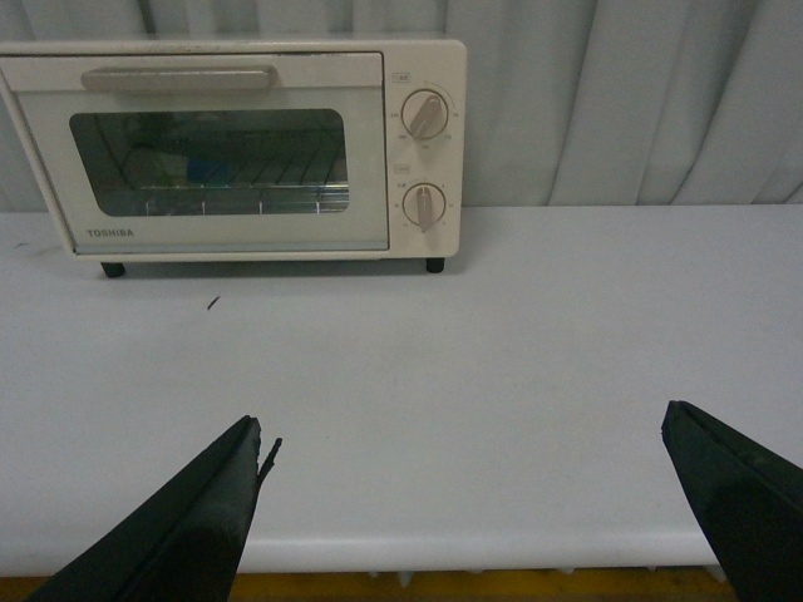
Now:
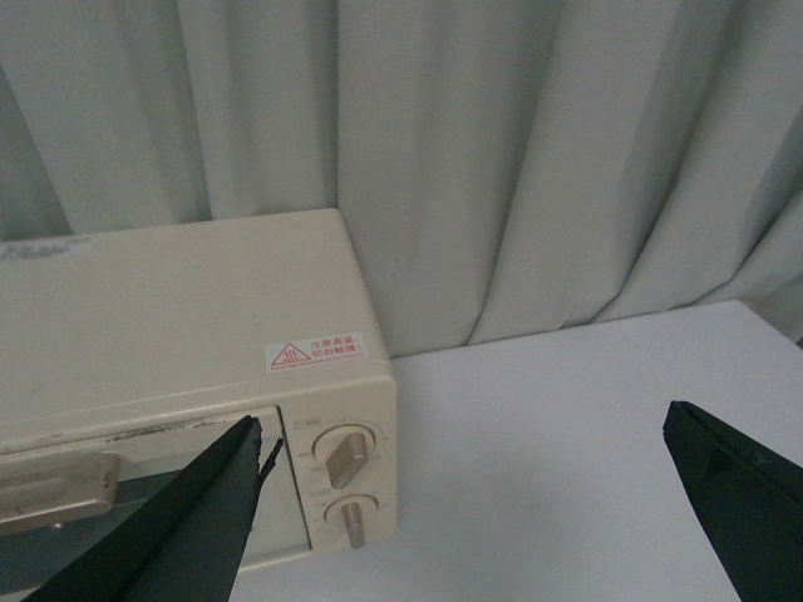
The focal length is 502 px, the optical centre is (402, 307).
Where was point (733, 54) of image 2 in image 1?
out of view
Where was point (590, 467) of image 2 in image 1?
hidden
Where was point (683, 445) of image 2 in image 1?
on the gripper
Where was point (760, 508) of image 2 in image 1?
on the gripper
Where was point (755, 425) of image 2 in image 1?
out of view
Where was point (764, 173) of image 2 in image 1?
out of view
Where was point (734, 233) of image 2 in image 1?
out of view
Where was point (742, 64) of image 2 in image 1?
out of view
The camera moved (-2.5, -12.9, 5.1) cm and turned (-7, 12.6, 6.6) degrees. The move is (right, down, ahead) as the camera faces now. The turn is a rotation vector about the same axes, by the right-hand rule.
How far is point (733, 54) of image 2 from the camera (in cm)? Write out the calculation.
Same point in image 1: out of view, so can't triangulate
Depth ≈ 40.4 cm
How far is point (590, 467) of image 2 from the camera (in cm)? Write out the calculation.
Same point in image 1: hidden, so can't triangulate
Depth ≈ 47.2 cm
